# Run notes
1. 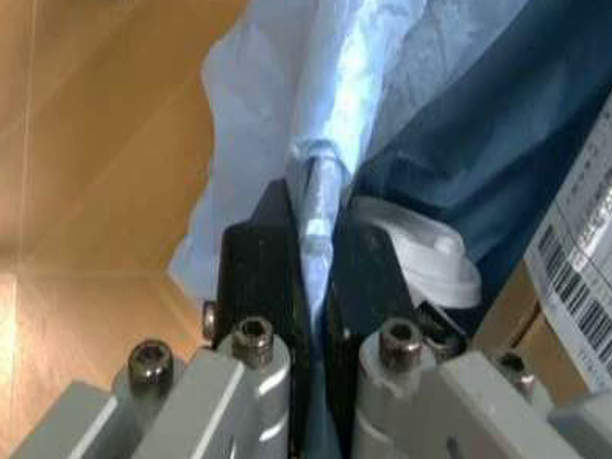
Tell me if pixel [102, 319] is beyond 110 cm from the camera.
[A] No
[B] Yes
[A] No
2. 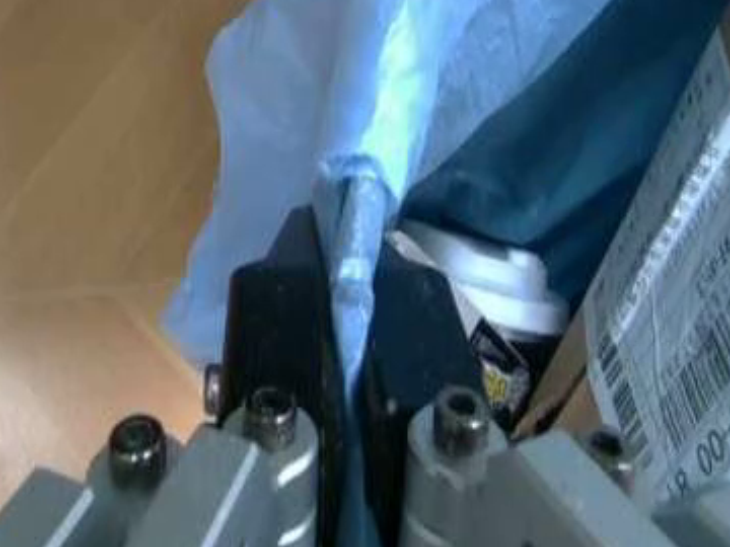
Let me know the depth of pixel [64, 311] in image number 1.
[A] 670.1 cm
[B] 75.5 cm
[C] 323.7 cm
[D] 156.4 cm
[B] 75.5 cm
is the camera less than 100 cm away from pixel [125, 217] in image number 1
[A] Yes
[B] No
[A] Yes
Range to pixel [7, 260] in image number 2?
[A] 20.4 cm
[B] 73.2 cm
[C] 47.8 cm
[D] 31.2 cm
[B] 73.2 cm
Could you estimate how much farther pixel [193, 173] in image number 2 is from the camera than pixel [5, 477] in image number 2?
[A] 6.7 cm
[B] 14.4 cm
[B] 14.4 cm
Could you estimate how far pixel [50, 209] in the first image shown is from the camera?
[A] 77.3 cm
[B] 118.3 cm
[A] 77.3 cm
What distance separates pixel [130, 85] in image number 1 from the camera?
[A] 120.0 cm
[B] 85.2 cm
[B] 85.2 cm
